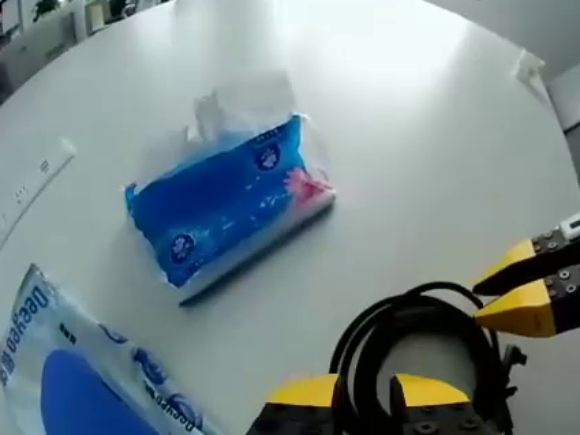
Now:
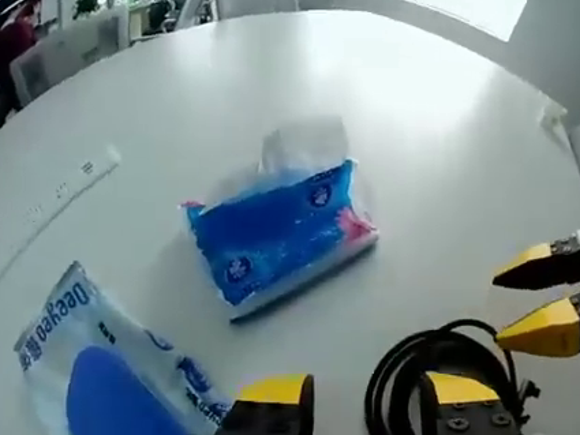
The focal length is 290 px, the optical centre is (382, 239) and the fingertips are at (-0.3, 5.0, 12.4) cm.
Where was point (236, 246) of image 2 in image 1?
[177, 223]
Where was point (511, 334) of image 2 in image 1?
[485, 314]
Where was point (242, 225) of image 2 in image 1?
[182, 199]
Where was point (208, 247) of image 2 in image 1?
[147, 228]
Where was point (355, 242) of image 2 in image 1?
[308, 203]
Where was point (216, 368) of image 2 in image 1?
[169, 357]
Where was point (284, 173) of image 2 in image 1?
[224, 138]
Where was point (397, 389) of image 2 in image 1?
[364, 361]
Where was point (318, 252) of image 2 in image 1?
[266, 219]
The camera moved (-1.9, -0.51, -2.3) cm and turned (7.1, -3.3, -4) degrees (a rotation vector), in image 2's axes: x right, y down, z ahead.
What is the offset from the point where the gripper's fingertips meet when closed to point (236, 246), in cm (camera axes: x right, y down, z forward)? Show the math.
Match in image 1: (177, 223)
Lens distortion: too large to triangulate
Depth by eye ≈ 17.3 cm
Right of the camera ≈ -9.5 cm
Down from the camera ≈ 0.5 cm
From the fingertips = (right, down, depth) − fingertips = (-9.5, 0.5, 17.3) − (-0.3, 5.0, 12.4) = (-9.2, -4.5, 4.9) cm
Between the fingers? no
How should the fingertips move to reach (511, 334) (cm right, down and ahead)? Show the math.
Match in image 1: (485, 314)
Lens distortion: too large to triangulate
Depth by eye ≈ 13.7 cm
Right of the camera ≈ 6.8 cm
Down from the camera ≈ 5.0 cm
From the fingertips = (right, down, depth) − fingertips = (6.8, 5.0, 13.7) − (-0.3, 5.0, 12.4) = (7.1, 0.0, 1.3) cm
Between the fingers? no
